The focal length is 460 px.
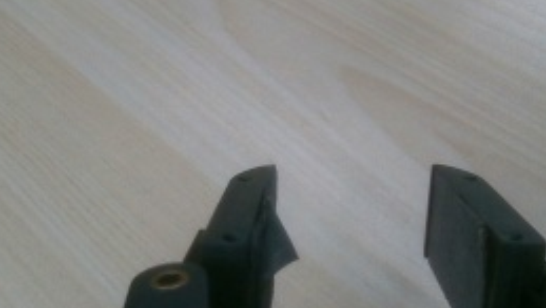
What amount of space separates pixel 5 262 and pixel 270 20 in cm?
13.7

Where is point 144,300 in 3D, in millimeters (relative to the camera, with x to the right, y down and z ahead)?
(-18, 21, 65)

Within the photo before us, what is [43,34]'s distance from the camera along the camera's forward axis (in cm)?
21.6

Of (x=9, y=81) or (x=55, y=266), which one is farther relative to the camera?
(x=9, y=81)

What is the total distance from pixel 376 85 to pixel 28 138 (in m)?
0.14

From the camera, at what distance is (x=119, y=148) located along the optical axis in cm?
18.1

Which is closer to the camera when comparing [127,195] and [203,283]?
[203,283]

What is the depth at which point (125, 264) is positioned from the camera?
0.525 feet

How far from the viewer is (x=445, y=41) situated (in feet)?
0.58

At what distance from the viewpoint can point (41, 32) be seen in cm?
21.7

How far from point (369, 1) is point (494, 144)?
3.15 inches

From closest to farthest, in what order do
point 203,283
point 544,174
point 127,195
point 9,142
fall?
1. point 203,283
2. point 544,174
3. point 127,195
4. point 9,142

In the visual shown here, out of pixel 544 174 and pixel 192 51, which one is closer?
pixel 544 174

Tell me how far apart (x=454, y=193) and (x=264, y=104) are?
103 mm

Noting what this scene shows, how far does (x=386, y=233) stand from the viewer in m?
0.15

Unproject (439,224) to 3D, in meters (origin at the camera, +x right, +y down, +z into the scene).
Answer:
(0.037, 0.015, 0.097)

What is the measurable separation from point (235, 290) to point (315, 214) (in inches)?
3.33

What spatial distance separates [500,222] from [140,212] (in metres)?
0.13

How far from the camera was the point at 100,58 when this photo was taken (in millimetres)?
204

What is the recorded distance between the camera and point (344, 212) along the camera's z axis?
15.4 centimetres

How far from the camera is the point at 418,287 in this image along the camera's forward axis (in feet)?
0.45

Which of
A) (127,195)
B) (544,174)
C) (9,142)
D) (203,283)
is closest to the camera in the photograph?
(203,283)

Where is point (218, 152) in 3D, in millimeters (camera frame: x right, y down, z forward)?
(-20, 0, 173)
